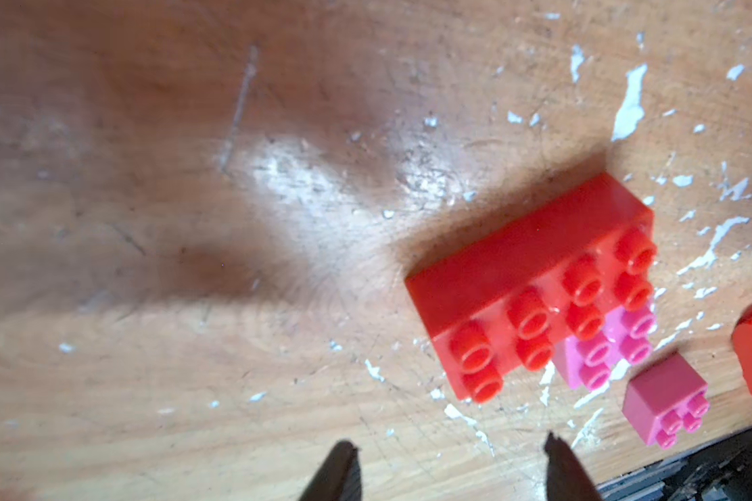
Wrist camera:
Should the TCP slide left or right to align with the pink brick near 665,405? right
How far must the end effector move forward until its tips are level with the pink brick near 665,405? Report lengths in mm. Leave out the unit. 85
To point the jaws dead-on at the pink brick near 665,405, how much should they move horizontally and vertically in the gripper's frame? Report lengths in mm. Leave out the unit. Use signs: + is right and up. [101, -84]
